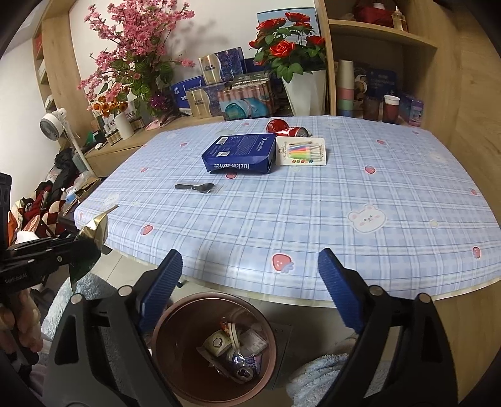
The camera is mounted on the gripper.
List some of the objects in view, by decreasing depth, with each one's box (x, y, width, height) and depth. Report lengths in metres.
white flower pot: [114, 112, 20, 28]; 1.036 m
blue coffee box: [171, 75, 34, 34]; 0.950 m
pink artificial flower: [181, 59, 14, 8]; 0.793 m
white flower pot: [282, 70, 44, 46]; 0.576 m
stacked paper cups: [336, 60, 18, 57]; 0.496 m
red artificial rose: [270, 40, 25, 17]; 0.435 m
red soda can: [276, 127, 34, 10]; 0.409 m
colorful pen pack: [276, 136, 51, 30]; 0.404 m
black plastic spoon: [174, 183, 40, 10]; 0.387 m
blue coffee box: [202, 133, 74, 41]; 0.379 m

